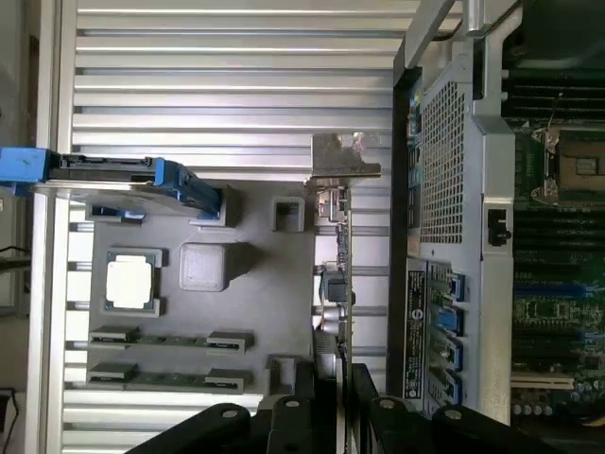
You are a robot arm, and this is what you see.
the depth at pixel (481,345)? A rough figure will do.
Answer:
19 cm
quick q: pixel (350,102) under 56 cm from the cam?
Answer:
Yes
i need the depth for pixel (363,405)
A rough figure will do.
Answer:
10 cm
